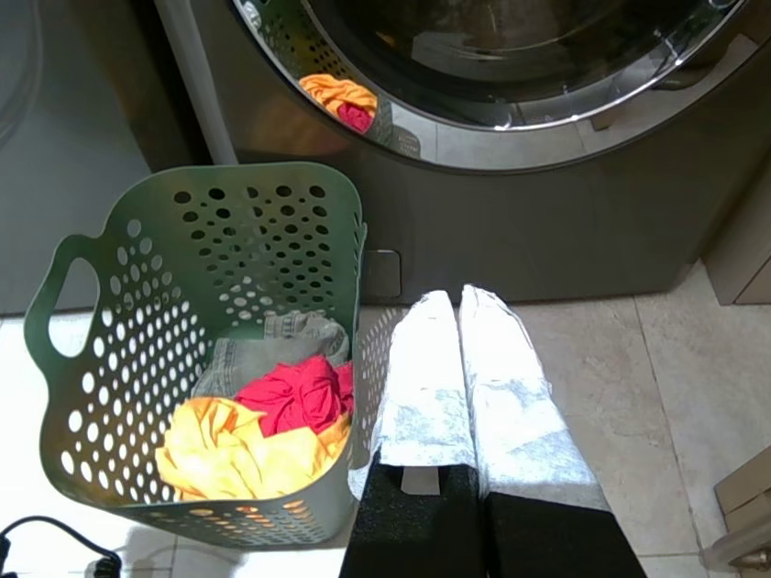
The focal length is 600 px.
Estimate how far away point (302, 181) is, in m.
0.696
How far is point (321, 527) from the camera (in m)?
0.672
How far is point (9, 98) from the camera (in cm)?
63.3
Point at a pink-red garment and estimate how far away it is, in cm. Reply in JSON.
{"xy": [301, 393], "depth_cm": 72.0}
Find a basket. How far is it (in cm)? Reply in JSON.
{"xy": [227, 246], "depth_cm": 76.8}
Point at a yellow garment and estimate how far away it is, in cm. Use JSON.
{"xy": [334, 93], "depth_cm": 59.2}
